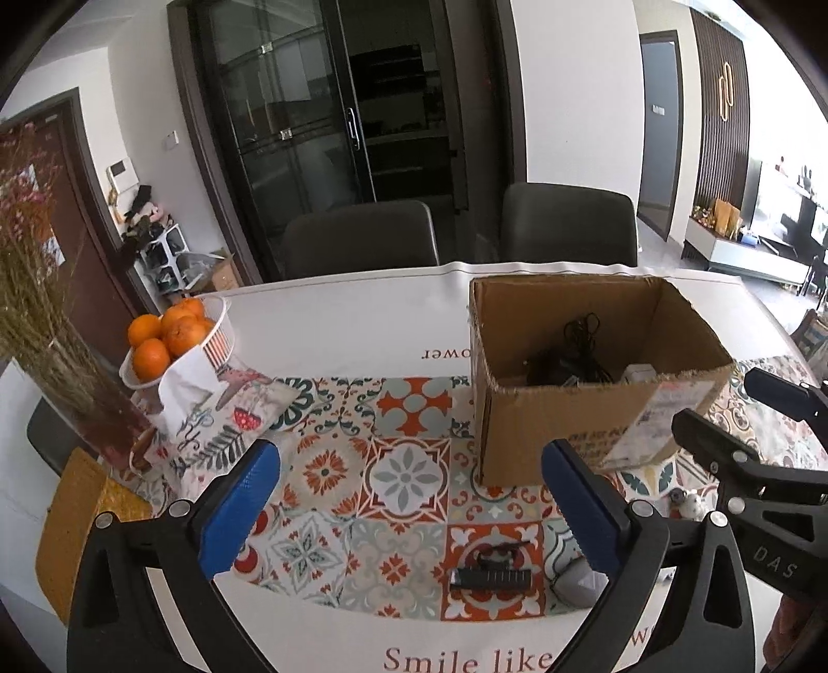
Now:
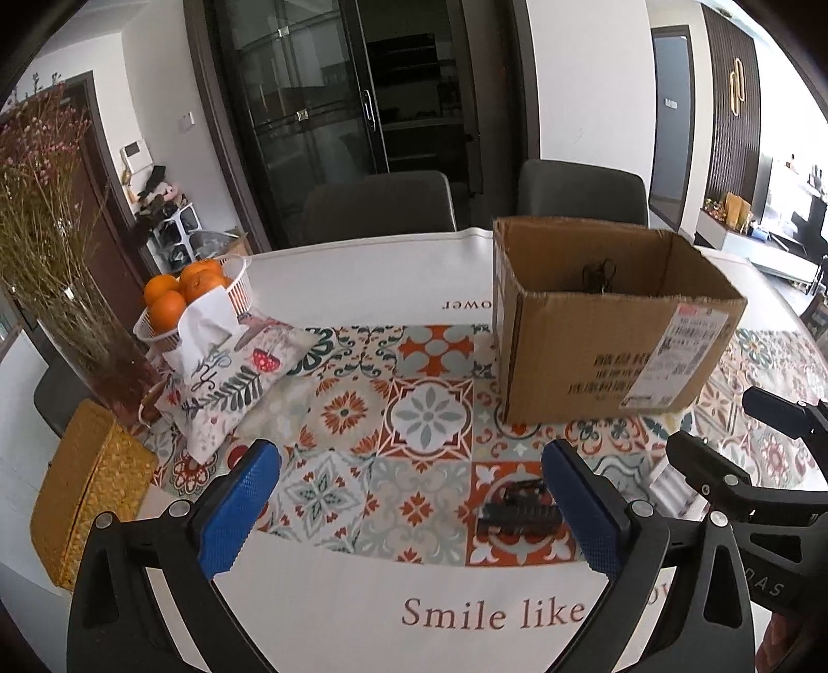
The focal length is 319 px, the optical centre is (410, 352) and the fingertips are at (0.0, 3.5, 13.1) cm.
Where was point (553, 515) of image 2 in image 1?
[523, 579]
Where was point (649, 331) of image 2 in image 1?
[627, 410]
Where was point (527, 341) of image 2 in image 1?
[498, 426]
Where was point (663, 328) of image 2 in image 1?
[642, 406]
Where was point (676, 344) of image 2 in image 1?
[655, 415]
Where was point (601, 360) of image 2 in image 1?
[575, 437]
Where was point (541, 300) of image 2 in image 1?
[511, 396]
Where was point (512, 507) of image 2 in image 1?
[483, 572]
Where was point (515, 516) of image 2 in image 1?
[486, 582]
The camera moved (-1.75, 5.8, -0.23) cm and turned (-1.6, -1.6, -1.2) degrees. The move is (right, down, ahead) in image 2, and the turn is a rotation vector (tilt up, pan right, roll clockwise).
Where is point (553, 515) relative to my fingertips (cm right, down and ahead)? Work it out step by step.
In image 1: (523, 579)
Lens distortion: too large to triangulate
Depth by eye ≈ 20.9 cm
Right of the camera ≈ 11.3 cm
Down from the camera ≈ 12.9 cm
Offset = (right, down, depth) - fingertips = (11.3, 12.9, 20.9) - (0.0, 3.5, 13.1) = (11.3, 9.4, 7.8) cm
Between the fingers? no
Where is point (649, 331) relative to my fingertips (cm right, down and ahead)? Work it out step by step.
In image 1: (627, 410)
Lens distortion: too large to triangulate
Depth by eye ≈ 19.5 cm
Right of the camera ≈ 18.4 cm
Down from the camera ≈ -1.6 cm
Offset = (right, down, depth) - fingertips = (18.4, -1.6, 19.5) - (0.0, 3.5, 13.1) = (18.4, -5.1, 6.4) cm
Between the fingers? no
